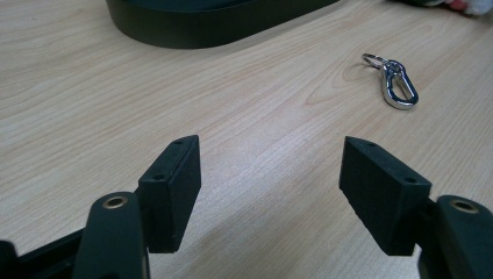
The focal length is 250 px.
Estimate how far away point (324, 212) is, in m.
0.128
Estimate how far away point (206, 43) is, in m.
0.211
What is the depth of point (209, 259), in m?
0.111
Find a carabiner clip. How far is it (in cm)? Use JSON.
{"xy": [392, 69], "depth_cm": 19.5}
